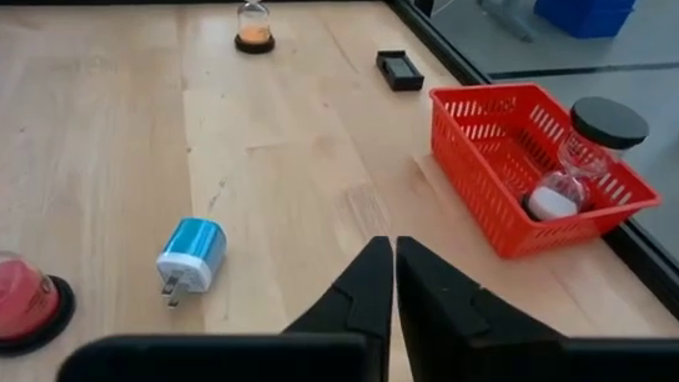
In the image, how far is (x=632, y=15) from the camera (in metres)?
3.068

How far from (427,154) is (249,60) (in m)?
0.230

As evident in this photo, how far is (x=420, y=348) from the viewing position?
0.080 meters

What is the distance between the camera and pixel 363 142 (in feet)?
1.210

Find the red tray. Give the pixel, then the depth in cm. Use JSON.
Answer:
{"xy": [532, 169], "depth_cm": 36.1}

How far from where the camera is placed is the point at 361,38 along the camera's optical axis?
0.521 metres

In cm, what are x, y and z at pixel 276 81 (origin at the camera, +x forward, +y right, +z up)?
(42.7, -6.6, 11.6)

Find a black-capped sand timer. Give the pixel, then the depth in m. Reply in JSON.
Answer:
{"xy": [582, 156], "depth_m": 0.267}

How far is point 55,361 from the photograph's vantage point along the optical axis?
0.217m

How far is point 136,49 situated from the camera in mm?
445

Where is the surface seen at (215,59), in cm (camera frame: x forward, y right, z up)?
(44.8, -13.7, 14.6)

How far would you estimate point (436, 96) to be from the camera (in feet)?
1.103

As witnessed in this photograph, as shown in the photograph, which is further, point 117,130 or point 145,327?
point 117,130

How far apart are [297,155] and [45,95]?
241 millimetres

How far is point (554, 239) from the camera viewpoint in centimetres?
28.0

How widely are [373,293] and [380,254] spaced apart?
21 mm

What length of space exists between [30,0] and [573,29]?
3.028 m

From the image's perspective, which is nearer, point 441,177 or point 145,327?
point 145,327

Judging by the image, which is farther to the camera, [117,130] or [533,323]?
[117,130]
